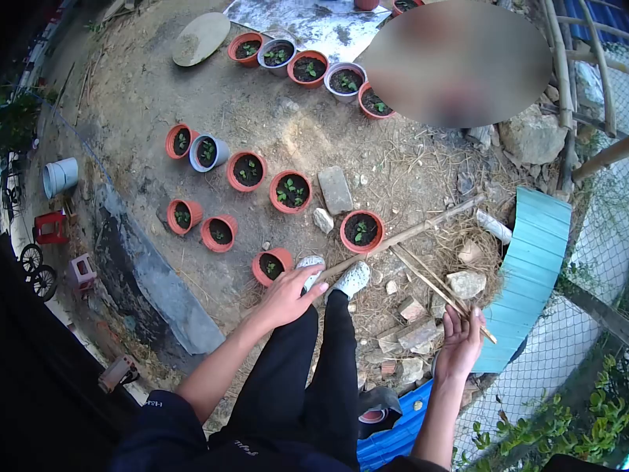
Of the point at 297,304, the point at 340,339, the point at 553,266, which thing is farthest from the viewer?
the point at 553,266

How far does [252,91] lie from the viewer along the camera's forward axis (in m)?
1.01

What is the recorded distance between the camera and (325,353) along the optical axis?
2.161ft

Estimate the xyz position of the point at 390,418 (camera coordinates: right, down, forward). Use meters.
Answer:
(0.414, 1.045, 1.047)

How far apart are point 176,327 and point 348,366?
121.2 cm

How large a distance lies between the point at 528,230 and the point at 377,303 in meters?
0.86

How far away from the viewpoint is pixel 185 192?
1164 millimetres

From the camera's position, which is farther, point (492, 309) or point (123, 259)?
point (123, 259)

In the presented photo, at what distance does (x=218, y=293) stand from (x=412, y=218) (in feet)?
3.60

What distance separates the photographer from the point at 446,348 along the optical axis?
366 millimetres

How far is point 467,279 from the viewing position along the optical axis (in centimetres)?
94.6

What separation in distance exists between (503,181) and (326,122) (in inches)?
35.49

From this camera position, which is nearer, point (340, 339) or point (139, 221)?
point (340, 339)

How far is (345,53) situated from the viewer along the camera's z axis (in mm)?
895

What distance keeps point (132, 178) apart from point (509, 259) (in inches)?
85.47

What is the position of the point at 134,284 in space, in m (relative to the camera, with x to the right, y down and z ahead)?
(-1.334, 0.340, 1.393)

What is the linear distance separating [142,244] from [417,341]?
5.589 ft

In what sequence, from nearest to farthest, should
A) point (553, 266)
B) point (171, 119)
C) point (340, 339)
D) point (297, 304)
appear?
1. point (297, 304)
2. point (340, 339)
3. point (553, 266)
4. point (171, 119)

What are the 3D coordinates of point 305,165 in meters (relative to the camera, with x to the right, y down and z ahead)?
(-0.041, -0.314, 1.053)

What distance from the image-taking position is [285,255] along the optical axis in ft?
3.58

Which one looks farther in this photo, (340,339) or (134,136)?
(134,136)

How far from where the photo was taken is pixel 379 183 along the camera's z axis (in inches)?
40.27

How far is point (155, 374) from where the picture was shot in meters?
1.49
